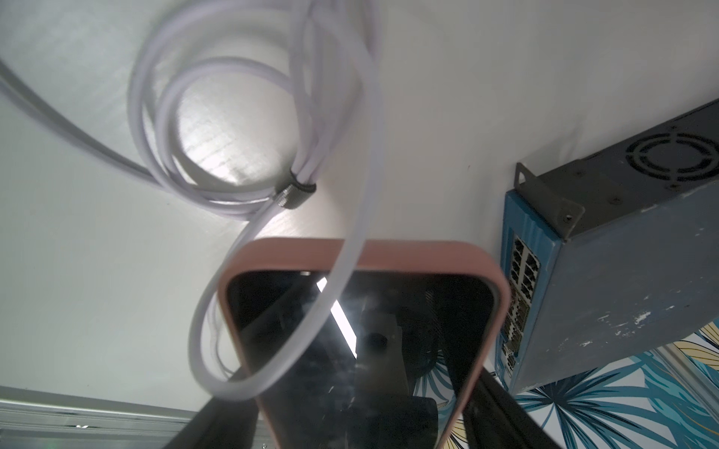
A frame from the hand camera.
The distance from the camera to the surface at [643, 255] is 16.4cm.
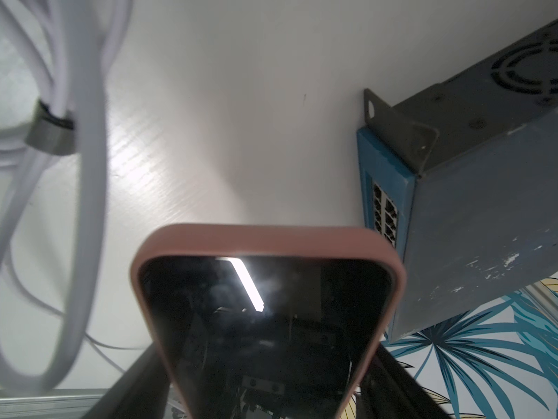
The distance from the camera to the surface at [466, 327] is 65.5cm.
